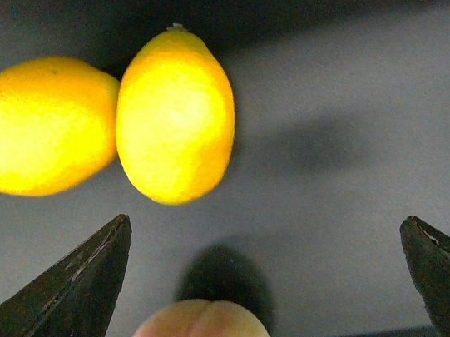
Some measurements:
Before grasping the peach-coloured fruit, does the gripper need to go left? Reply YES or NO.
YES

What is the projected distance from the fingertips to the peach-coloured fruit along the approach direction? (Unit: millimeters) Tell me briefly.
About 22 mm.

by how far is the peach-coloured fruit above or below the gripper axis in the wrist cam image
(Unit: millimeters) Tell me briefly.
It's 84 mm down.

